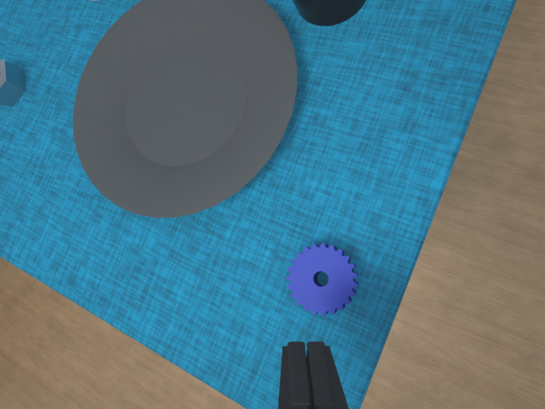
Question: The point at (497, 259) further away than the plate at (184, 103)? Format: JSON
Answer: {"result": true}

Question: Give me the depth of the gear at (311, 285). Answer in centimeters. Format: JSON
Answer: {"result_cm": 19}

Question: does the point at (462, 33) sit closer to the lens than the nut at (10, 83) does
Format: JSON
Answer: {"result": true}

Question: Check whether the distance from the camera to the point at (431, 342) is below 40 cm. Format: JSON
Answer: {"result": false}

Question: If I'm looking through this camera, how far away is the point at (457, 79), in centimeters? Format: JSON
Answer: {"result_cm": 20}

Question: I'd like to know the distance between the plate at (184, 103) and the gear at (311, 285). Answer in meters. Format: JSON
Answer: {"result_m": 0.15}

